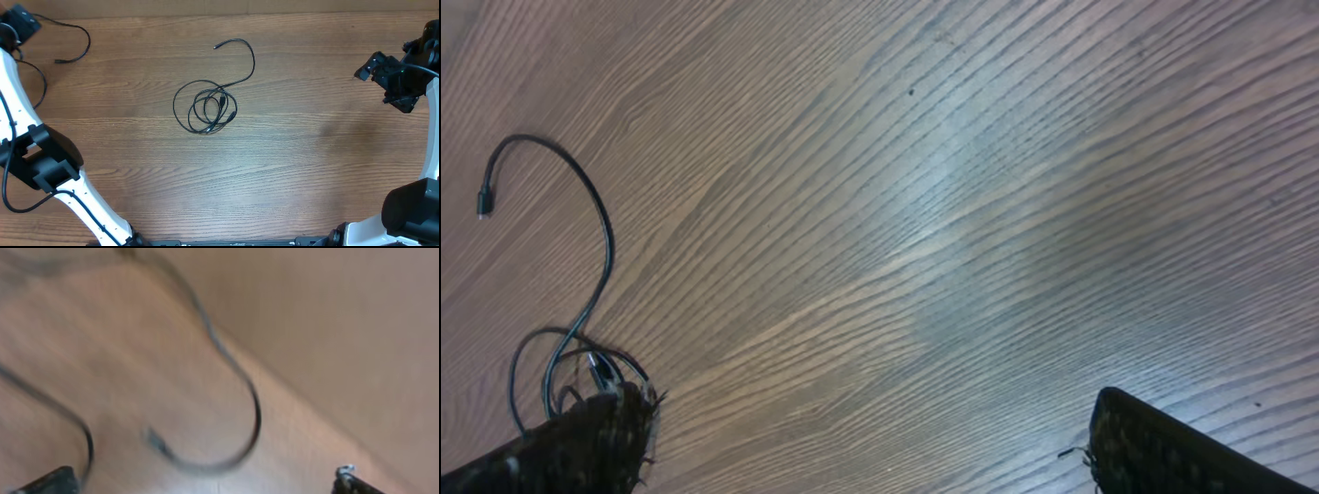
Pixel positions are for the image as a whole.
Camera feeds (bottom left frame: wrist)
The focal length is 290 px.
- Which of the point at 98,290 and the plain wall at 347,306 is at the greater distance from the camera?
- The point at 98,290.
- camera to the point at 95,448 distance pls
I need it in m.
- About 0.292 metres.
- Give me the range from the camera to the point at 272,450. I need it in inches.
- About 14.1 inches.
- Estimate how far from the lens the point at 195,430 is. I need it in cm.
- About 33.5 centimetres.
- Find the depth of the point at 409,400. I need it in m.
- About 0.307 metres.
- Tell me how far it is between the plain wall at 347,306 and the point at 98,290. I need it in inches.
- About 11.5 inches.
